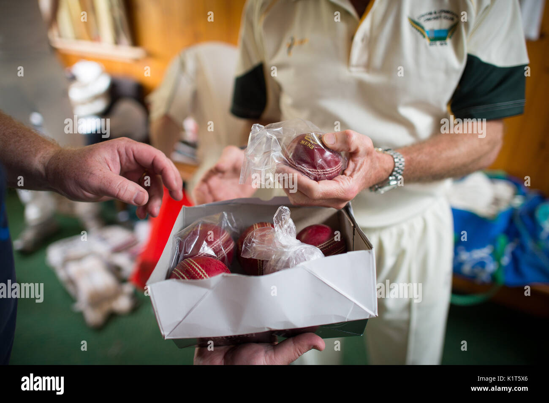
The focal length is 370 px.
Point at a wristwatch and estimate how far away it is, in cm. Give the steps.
Pixel: (393, 174)
Endpoints: (384, 192), (397, 151)
Span in pixels = sqrt((397 - 384)^2 + (192 - 151)^2) = 43 px
Real span ≈ 6.5 cm
Distance from the camera = focal length * real span / span in pixels = 370 * 6.5 / 43 = 55.9 cm
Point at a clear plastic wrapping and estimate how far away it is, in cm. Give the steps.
Pixel: (289, 153)
Endpoints: (245, 152), (346, 158)
Span in pixels = sqrt((346 - 245)^2 + (158 - 152)^2) = 101 px
Real span ≈ 12.5 cm
Distance from the camera = focal length * real span / span in pixels = 370 * 12.5 / 101 = 45.8 cm
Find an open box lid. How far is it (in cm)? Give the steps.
Pixel: (264, 293)
Endpoints: (150, 296), (374, 283)
Span in pixels = sqrt((374 - 150)^2 + (296 - 283)^2) = 224 px
Real span ≈ 23.7 cm
Distance from the camera = focal length * real span / span in pixels = 370 * 23.7 / 224 = 39.1 cm
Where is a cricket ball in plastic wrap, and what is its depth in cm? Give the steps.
Pixel: (199, 268)
Endpoints: (172, 271), (226, 266)
Span in pixels = sqrt((226 - 172)^2 + (271 - 266)^2) = 54 px
Real span ≈ 6.4 cm
Distance from the camera = focal length * real span / span in pixels = 370 * 6.4 / 54 = 43.9 cm
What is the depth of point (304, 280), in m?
0.39
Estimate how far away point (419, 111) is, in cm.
65.6
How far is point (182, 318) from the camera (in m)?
0.39
